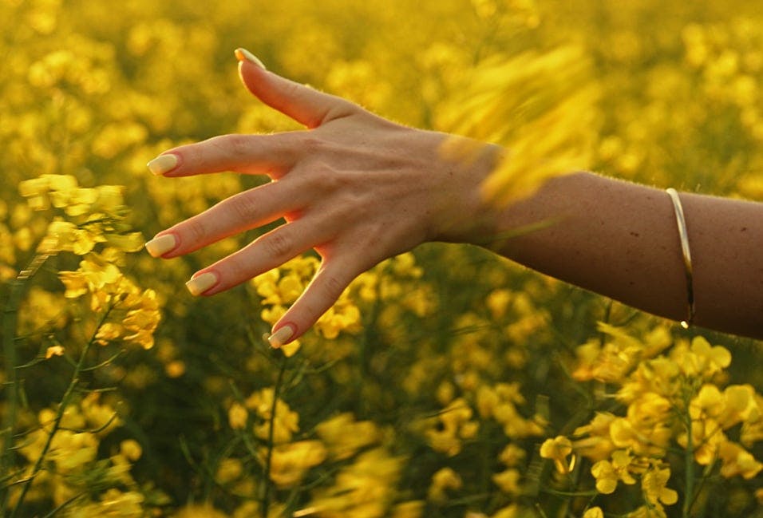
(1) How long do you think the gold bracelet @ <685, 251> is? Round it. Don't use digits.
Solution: seven centimetres
